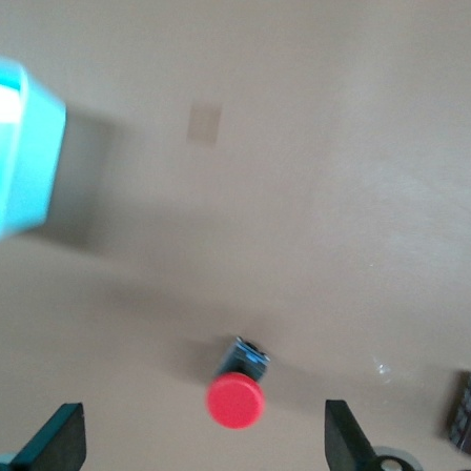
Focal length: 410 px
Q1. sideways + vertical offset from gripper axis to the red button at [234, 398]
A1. 0.5 in right, 1.6 in down.

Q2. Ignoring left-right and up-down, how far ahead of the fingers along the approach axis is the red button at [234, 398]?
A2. About 3.9 in.

